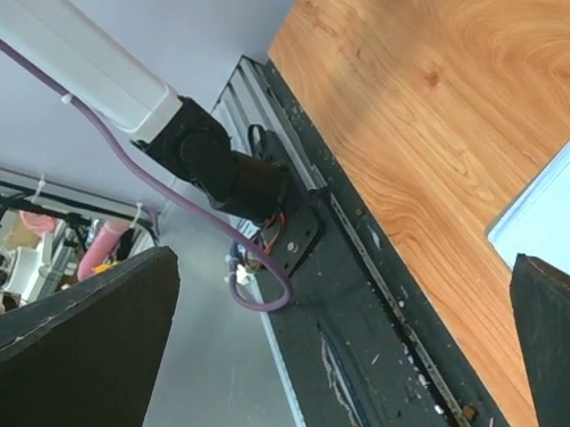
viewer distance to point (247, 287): 60 cm
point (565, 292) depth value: 10 cm
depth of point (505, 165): 35 cm
